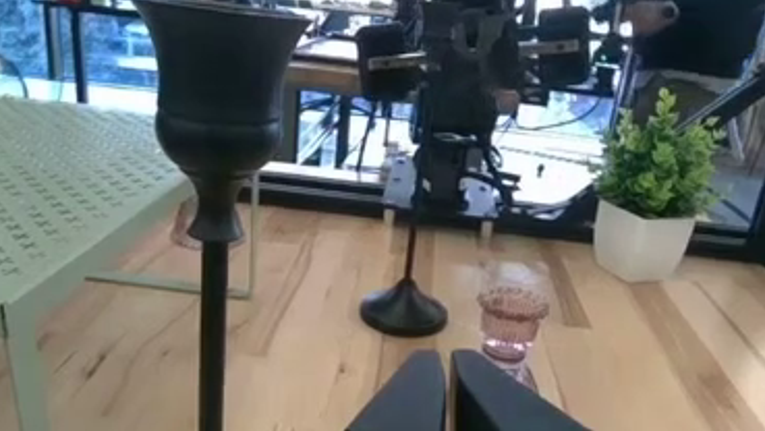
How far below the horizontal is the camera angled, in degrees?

18°

